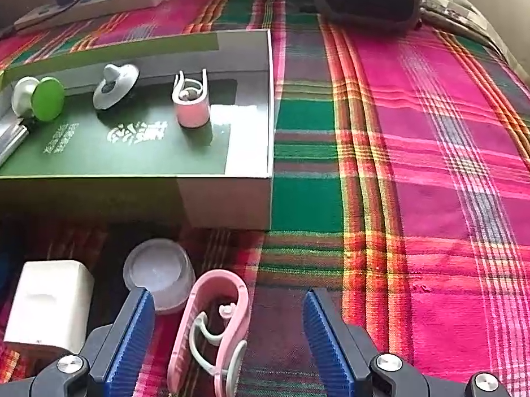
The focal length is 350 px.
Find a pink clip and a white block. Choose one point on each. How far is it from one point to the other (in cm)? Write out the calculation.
Pink clip: pixel (216, 284), depth: about 12.7 cm
White block: pixel (50, 309), depth: about 12.1 cm
Offset in the image plane: about 6.7 cm
Depth offset = 12.7 - 12.1 = 0.6 cm
Straight-line distance = sqrt(offset in the image plane^2 + depth offset^2) = sqrt(6.7^2 + 0.6^2) = 6.7 cm
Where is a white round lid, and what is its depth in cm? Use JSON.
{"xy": [157, 266], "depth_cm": 13.3}
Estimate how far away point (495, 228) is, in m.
0.143
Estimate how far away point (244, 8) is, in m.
0.372
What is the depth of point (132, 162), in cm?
19.6
